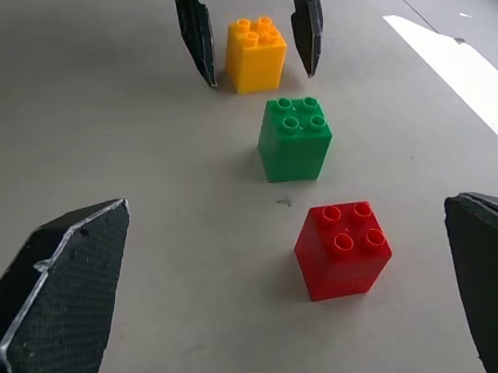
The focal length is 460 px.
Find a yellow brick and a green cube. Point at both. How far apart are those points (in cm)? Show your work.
Yellow brick: pixel (257, 46), depth ≈ 28.0 cm
Green cube: pixel (296, 134), depth ≈ 23.3 cm
Difference across the image ≈ 5.9 cm
Depth difference = 28.0 - 23.3 = 4.7 cm
Total distance = √(difference across the image² + depth difference²) = √(5.9² + 4.7²) = 7.5 cm
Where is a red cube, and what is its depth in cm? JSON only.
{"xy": [343, 251], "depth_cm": 18.5}
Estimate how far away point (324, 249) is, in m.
0.19
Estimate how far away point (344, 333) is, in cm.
20.5
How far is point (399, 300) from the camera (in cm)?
21.8
